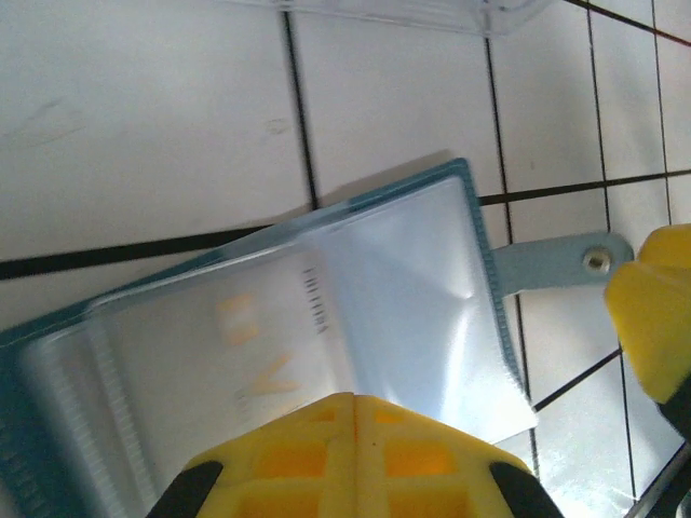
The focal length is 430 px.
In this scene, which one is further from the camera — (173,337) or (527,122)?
(527,122)

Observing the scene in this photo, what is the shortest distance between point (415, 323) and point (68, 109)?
0.366 ft

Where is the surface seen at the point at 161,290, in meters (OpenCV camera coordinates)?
(-0.044, 0.007, 0.104)

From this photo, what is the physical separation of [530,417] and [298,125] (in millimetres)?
164

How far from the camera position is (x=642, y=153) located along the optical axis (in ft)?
0.911

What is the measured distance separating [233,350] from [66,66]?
0.249 feet

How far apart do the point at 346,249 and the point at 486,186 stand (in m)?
0.084

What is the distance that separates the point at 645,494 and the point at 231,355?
302 millimetres

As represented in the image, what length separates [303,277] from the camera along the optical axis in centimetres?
11.9

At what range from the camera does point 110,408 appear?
0.097m

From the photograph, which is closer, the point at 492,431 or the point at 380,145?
the point at 380,145

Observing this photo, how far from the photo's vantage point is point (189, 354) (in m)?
0.107

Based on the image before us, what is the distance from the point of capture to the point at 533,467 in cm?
19.7

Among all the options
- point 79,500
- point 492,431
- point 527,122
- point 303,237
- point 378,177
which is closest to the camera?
point 79,500

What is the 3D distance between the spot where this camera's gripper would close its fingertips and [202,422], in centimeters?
4.0

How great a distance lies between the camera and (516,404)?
0.185m

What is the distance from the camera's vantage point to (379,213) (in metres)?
0.135

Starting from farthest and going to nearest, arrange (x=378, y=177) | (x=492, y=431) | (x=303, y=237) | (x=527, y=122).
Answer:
(x=527, y=122)
(x=492, y=431)
(x=378, y=177)
(x=303, y=237)

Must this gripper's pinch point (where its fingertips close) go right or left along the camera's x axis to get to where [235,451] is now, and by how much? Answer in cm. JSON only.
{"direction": "left", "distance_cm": 1.9}

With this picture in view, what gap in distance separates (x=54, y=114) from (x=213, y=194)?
0.038m

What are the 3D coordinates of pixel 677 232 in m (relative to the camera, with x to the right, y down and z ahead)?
(0.119, -0.010, 0.150)

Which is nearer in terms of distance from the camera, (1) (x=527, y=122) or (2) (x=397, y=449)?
(2) (x=397, y=449)

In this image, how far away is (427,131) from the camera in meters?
0.159

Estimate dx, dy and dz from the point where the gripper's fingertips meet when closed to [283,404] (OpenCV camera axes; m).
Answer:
(-0.018, 0.004, 0.021)

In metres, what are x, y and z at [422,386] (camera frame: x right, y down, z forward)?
(0.027, 0.042, 0.144)

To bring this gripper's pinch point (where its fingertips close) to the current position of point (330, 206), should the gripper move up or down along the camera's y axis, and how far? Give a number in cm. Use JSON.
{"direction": "up", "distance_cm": 5.1}

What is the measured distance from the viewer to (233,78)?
0.380 feet
